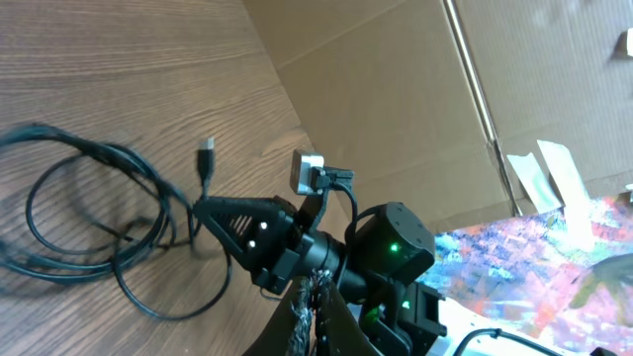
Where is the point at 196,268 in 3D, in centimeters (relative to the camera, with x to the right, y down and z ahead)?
(-17.0, 12.7, 45.1)

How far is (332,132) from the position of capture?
0.892 meters

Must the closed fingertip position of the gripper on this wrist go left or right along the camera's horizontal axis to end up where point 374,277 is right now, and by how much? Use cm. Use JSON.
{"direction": "right", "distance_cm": 5.9}

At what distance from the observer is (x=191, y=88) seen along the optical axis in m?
0.552

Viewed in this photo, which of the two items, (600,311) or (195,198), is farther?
(600,311)

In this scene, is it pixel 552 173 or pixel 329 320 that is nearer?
pixel 329 320

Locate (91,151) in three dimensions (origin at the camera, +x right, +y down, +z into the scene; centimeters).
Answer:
(-26.4, -3.1, 37.2)

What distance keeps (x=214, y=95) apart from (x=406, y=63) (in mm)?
457

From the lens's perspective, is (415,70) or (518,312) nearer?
(415,70)

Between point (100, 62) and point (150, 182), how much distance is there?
16.8 cm

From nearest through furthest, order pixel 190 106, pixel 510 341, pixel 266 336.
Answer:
pixel 266 336
pixel 510 341
pixel 190 106

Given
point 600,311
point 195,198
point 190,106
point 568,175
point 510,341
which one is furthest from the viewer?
point 600,311

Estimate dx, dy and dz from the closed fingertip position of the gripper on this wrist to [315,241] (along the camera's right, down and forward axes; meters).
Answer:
(-0.001, 0.028, 0.218)

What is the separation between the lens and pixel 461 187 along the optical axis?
84.9cm

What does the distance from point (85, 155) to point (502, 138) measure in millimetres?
825

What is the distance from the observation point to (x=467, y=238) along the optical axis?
917mm

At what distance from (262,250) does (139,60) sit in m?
0.365

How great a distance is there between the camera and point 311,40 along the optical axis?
0.809m

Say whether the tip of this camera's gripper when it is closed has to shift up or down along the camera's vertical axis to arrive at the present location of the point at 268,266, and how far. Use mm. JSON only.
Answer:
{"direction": "down", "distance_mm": 47}

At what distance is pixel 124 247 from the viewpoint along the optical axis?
0.372 meters

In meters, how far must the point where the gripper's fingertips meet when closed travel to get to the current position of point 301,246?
0.196

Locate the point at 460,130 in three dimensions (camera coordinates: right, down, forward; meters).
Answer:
(0.354, -0.120, 0.793)

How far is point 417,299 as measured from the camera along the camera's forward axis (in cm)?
34.6

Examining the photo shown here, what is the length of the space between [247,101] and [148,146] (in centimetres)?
29.5

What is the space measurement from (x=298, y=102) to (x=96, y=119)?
55.8 cm

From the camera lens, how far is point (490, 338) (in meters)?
0.339

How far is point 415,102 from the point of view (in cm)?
79.8
